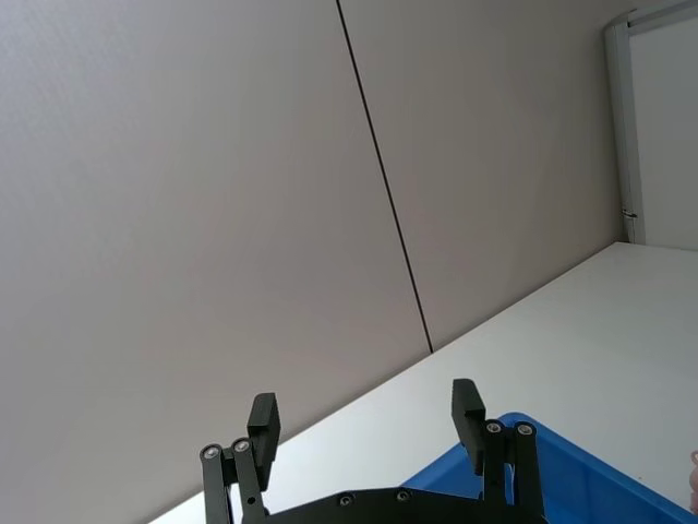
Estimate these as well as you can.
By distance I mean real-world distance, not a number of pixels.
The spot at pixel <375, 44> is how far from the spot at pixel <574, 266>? 49.7 centimeters
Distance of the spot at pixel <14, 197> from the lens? 37.0 centimeters
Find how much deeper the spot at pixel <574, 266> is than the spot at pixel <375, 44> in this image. 22.5 centimeters
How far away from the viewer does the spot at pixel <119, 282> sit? 41.7 centimeters
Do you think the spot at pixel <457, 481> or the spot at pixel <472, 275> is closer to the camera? The spot at pixel <457, 481>
